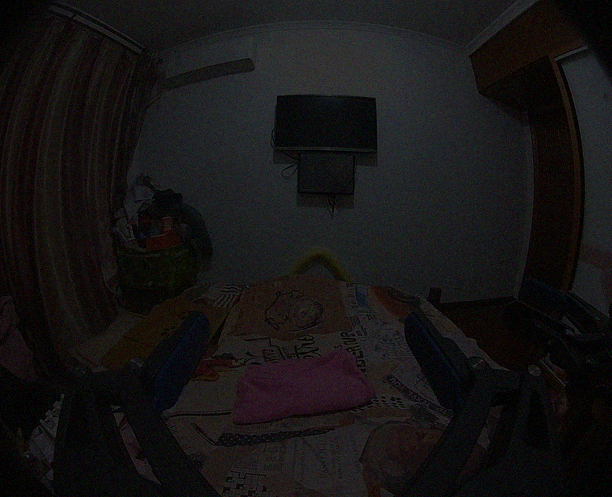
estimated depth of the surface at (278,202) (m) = 1.72
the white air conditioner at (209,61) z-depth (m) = 1.34
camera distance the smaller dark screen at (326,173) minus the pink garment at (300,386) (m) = 1.17
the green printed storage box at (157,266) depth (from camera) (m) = 1.38
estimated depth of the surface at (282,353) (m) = 0.66
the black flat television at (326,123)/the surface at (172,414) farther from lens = black flat television at (326,123)
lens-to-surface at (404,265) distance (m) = 1.77
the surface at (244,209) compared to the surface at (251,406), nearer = surface at (251,406)
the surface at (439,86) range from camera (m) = 1.42
